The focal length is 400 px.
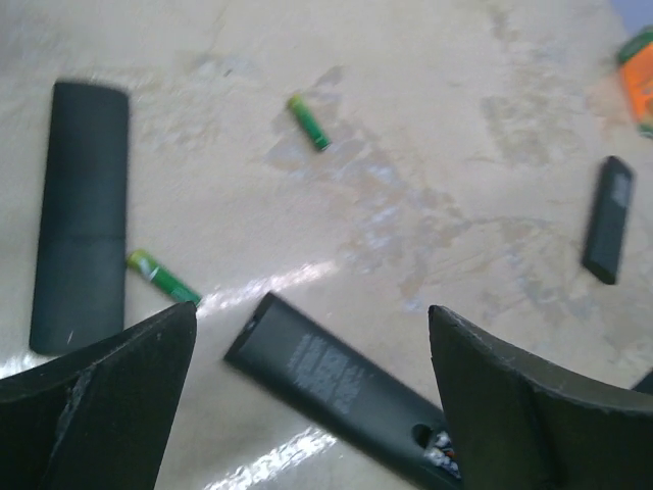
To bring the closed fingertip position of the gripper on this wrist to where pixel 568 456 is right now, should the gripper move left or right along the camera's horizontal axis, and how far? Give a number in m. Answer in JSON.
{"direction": "right", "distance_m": 0.046}

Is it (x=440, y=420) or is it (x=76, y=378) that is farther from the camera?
(x=440, y=420)

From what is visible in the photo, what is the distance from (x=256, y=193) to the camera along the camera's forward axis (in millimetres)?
257

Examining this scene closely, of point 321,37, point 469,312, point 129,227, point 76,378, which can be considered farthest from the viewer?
point 321,37

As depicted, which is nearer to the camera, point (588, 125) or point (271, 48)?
point (271, 48)

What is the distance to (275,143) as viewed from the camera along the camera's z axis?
0.902 feet

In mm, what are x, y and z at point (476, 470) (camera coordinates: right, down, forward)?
(37, 57, 101)

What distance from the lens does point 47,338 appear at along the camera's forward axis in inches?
6.97

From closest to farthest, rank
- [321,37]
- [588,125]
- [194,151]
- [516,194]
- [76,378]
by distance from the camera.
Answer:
1. [76,378]
2. [194,151]
3. [321,37]
4. [516,194]
5. [588,125]

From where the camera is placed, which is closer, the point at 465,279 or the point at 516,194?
the point at 465,279

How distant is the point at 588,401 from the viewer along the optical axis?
0.215 feet

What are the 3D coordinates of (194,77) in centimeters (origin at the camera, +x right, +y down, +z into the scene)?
(-9.3, -11.5, 26.6)

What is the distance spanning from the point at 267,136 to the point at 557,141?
31.7 cm

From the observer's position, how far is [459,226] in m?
0.319

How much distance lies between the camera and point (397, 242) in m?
0.289

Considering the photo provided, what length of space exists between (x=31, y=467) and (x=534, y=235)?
1.213 ft

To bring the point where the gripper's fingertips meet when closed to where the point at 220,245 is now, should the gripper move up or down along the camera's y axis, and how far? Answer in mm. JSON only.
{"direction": "up", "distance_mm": 26}

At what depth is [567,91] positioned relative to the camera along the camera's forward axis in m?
0.457

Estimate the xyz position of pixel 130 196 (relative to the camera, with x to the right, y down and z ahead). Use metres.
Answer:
(-0.115, -0.029, 0.224)

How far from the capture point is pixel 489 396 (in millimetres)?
94

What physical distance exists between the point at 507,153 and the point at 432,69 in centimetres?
10.6

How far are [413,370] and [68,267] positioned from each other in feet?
0.677

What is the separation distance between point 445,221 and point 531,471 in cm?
25.3

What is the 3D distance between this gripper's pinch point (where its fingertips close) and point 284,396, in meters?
0.088

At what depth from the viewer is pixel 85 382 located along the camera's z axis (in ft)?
0.262

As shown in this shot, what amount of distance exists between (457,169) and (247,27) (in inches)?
7.98

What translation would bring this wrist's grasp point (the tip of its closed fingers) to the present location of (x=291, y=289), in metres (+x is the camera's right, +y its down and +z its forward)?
(-0.017, 0.001, 0.097)
